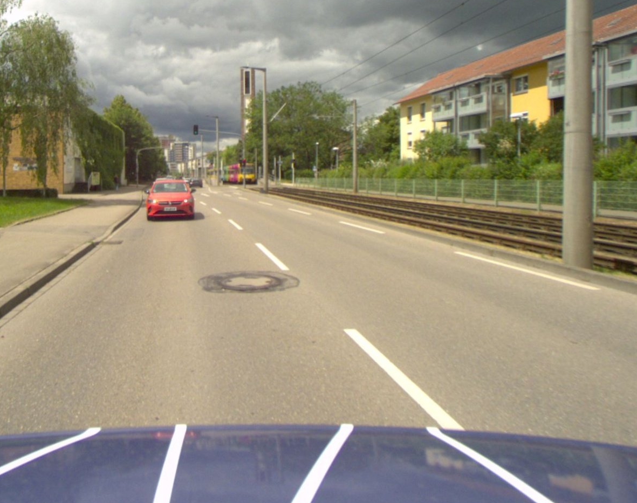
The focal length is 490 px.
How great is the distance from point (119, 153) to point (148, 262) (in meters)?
59.7

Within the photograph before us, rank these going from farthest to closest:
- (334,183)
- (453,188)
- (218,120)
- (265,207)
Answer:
(218,120)
(334,183)
(453,188)
(265,207)

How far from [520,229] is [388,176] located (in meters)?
24.0

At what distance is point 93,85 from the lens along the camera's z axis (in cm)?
2532

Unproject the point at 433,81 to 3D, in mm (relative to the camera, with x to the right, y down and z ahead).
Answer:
(10875, -17509, 53186)

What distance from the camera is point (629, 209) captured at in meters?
20.5

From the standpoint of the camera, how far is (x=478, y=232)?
51.2ft

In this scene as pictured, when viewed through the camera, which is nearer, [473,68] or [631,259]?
[631,259]

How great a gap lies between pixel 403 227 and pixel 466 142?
86.7 feet

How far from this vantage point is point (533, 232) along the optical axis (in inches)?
615

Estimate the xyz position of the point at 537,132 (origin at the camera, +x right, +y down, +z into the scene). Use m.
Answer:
(9.63, -5.76, 26.23)

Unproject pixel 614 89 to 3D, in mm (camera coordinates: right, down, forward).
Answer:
(14859, -8888, 30421)

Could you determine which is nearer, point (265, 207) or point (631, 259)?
point (631, 259)

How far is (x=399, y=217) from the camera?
64.2ft

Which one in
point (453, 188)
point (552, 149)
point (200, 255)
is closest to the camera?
point (200, 255)

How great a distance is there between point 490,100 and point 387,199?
47.3 ft

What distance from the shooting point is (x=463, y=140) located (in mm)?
39087

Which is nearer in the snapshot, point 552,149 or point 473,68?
point 552,149

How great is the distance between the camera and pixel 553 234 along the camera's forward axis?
1500cm

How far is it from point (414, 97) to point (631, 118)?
81.6 ft

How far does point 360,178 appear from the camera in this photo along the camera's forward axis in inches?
1530

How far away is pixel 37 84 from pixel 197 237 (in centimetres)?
1604

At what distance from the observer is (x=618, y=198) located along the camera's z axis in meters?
20.8
